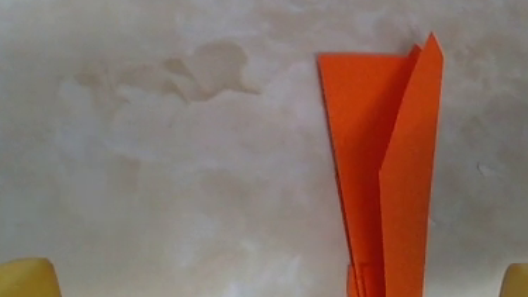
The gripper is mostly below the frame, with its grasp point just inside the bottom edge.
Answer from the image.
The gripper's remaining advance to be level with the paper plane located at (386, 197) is 5in.
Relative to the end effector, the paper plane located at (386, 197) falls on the right.
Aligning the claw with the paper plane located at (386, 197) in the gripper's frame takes 2in right and 3in down.
